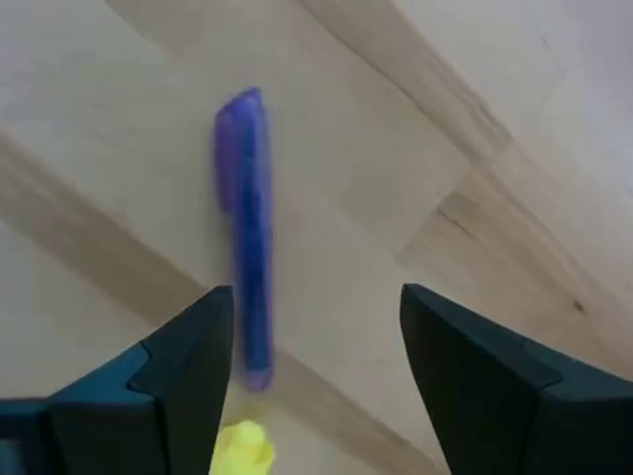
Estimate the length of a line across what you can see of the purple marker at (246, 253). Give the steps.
True size: about 9.4 cm
Endpoints: (238, 93), (253, 390)
Size in pixels = sqrt((253 - 238)^2 + (390 - 93)^2) = 297 px
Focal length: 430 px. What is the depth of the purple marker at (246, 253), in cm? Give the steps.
Distance = focal length * true size / size in pixels = 430 * 9.4 / 297 = 13.6 cm
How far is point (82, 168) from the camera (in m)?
0.123
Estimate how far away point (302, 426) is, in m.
0.147
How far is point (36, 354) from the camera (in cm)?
12.9
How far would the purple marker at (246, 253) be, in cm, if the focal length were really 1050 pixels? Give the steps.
Distance = focal length * true size / size in pixels = 1050 * 9.4 / 297 = 33.2 cm
